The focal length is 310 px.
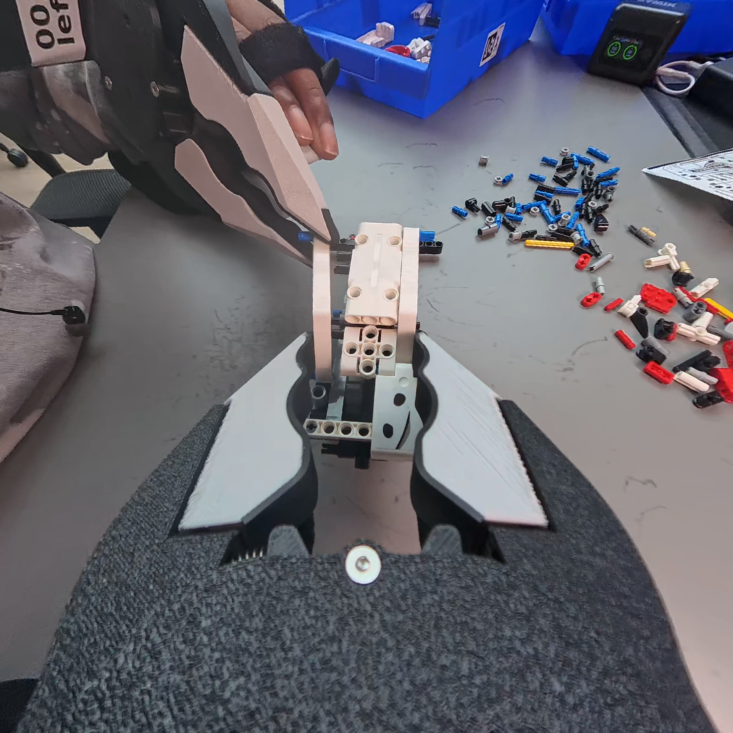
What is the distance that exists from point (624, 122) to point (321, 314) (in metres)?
0.451

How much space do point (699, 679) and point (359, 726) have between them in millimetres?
218

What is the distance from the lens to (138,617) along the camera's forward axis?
0.049 m

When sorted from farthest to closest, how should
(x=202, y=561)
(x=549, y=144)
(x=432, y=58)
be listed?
(x=549, y=144) → (x=432, y=58) → (x=202, y=561)

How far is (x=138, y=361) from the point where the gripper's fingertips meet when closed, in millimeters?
187

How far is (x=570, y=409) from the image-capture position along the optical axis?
205 mm

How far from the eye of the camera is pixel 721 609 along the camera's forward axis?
0.512ft

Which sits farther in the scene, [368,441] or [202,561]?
[368,441]

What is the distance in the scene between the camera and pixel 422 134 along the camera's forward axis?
34.8cm

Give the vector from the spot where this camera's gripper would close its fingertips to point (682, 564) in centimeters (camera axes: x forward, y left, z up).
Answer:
(1.2, -17.0, -12.1)

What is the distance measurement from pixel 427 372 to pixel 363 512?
11.4cm

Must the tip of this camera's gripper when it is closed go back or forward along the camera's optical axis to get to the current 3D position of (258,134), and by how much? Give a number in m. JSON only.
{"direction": "back", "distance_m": 0.019}

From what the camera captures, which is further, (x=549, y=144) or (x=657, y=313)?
(x=549, y=144)

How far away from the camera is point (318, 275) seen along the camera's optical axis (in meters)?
0.143

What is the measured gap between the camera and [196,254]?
0.904 ft

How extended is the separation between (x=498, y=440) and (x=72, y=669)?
0.088 meters

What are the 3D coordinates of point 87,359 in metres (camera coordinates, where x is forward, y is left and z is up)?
(0.231, 0.210, 0.006)

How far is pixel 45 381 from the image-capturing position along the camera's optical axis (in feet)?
0.691

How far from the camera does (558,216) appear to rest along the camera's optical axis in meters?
0.277

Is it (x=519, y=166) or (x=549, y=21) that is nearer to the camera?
(x=519, y=166)

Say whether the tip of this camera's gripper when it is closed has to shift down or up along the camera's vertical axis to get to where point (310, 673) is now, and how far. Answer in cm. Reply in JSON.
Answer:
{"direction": "down", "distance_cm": 5.5}

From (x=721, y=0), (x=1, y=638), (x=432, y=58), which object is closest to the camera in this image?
(x=1, y=638)

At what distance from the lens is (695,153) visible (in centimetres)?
31.9

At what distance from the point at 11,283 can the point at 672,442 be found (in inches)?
17.50

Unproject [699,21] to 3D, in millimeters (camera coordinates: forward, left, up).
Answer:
(377, -408, 422)

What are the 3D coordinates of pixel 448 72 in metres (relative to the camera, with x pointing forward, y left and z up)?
(0.334, -0.089, 0.319)

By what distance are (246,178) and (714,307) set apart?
0.340 metres
